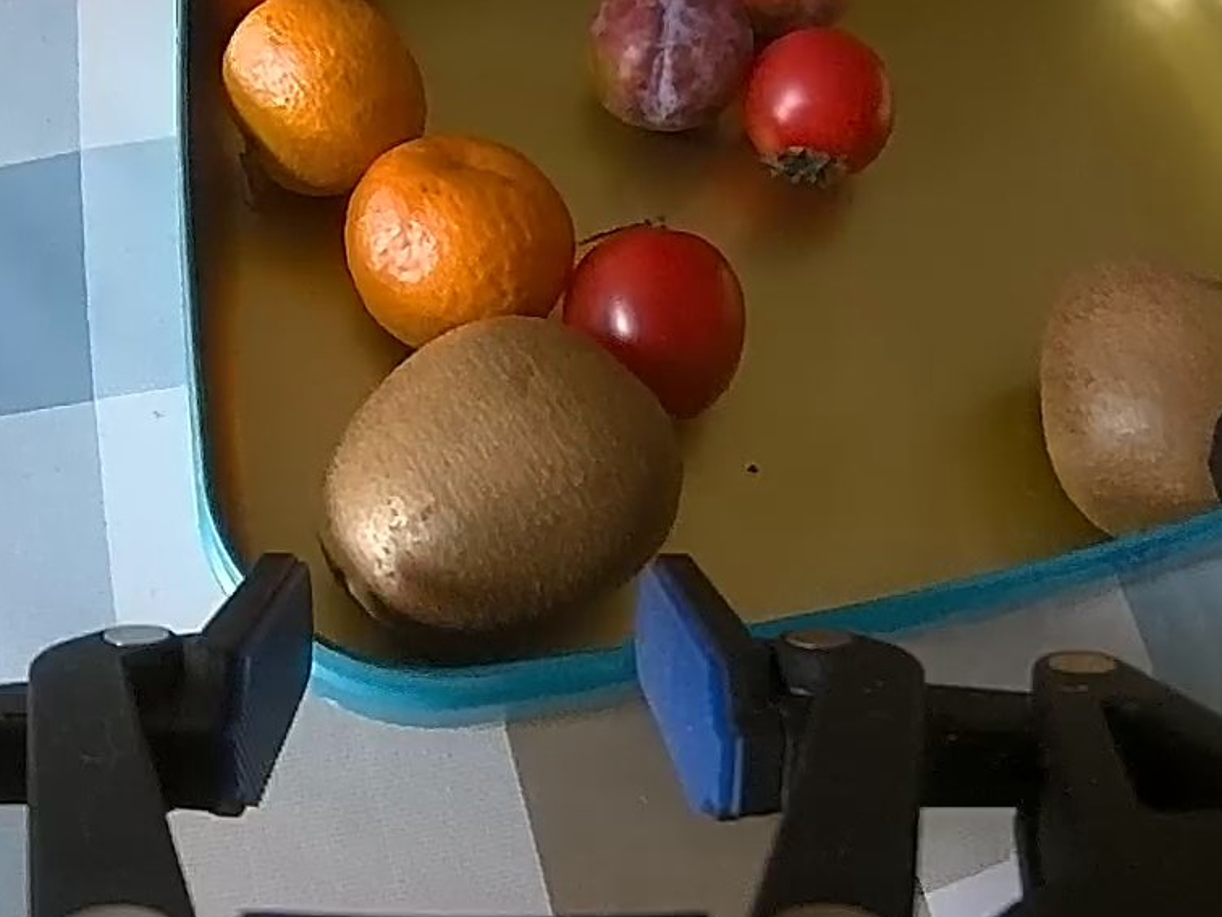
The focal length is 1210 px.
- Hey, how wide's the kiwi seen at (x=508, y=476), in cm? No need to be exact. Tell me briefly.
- My estimate is 6 cm.
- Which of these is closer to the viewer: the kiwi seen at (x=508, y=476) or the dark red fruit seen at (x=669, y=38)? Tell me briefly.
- It's the kiwi.
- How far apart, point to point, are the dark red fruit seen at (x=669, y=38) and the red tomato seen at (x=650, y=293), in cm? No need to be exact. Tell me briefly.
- ~7 cm
